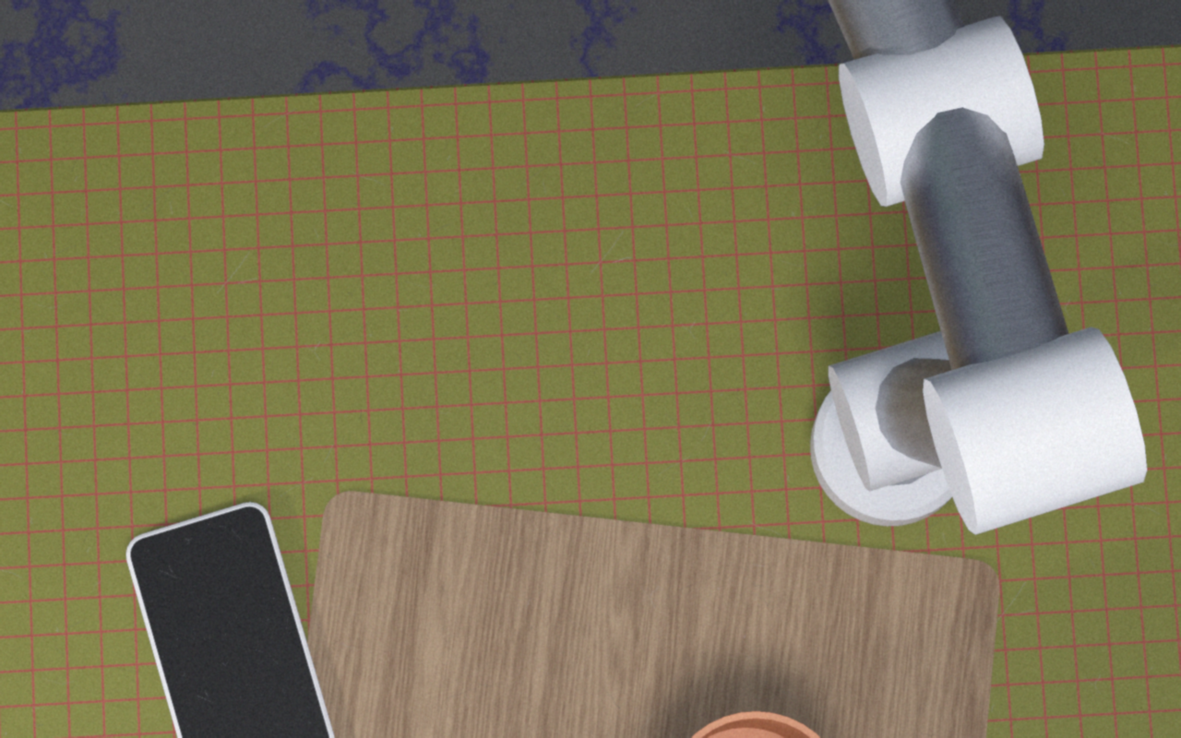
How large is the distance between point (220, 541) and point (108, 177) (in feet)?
0.65

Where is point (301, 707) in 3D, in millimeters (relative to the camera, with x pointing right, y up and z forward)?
(-142, -166, 1607)

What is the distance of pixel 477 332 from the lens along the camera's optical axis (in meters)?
1.65

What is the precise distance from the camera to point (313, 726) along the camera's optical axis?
5.268 feet

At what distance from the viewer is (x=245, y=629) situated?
5.292ft

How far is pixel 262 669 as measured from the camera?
1610 millimetres

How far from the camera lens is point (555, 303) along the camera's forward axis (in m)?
1.65

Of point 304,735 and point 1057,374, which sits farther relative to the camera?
point 304,735

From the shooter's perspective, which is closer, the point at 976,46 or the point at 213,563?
the point at 976,46

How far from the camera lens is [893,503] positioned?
1597mm

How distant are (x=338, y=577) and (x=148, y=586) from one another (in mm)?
94

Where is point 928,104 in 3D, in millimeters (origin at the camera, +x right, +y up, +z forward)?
(132, 103, 1277)

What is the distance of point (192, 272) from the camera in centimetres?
165.1

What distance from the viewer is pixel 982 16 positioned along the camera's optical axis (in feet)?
7.89

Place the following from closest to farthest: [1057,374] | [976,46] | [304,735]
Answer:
[1057,374] < [976,46] < [304,735]

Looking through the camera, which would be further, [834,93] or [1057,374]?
[834,93]

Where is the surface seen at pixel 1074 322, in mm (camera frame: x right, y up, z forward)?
(244, 23, 1646)

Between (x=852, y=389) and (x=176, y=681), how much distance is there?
380 mm

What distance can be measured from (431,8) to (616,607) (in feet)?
2.89

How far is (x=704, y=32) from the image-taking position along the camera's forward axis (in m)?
2.40

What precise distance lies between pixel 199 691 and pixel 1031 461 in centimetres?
56.9

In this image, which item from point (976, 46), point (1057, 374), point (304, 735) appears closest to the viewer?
point (1057, 374)

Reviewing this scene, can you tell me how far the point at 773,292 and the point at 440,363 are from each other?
0.17 m
